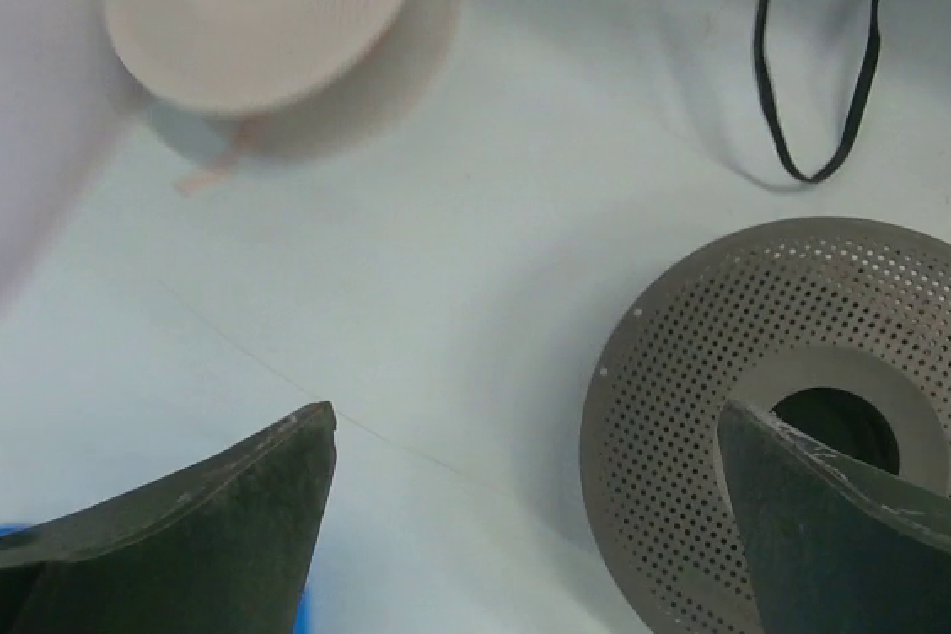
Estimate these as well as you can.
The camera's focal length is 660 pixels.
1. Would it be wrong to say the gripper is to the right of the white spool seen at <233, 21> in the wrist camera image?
no
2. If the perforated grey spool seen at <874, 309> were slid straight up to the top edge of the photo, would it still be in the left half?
no
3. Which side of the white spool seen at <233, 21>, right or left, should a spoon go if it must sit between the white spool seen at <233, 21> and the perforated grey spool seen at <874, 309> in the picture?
right
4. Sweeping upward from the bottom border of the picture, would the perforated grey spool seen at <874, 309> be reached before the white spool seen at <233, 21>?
yes
